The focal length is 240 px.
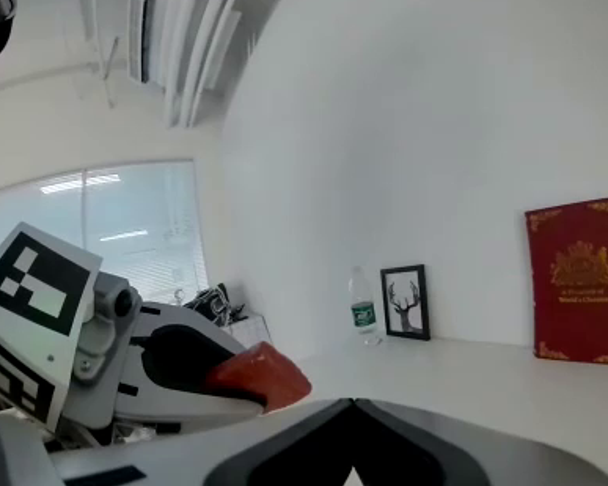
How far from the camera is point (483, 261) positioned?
1.352ft

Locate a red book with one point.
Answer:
(578, 279)

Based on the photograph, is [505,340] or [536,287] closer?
[536,287]

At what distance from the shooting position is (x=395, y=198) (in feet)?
2.039

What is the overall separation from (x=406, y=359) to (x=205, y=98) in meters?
3.031

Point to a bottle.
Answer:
[362, 309]

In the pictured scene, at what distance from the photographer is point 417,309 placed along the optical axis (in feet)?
1.821

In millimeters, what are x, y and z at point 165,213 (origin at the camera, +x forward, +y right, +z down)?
(2244, -1321, -310)

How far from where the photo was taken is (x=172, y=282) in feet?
7.047

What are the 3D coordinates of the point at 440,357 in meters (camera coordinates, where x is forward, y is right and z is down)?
(0.409, 0.286, 0.241)

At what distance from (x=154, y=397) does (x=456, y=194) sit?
1.918 ft

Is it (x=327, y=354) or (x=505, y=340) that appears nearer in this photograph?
(x=505, y=340)

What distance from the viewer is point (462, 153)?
1.447 ft

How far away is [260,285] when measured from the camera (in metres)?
1.730

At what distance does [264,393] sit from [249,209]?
1677mm

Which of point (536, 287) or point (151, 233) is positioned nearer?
point (536, 287)

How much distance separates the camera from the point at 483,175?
40.5 cm

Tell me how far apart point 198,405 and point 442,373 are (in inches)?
16.29

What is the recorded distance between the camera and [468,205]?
1.438 ft
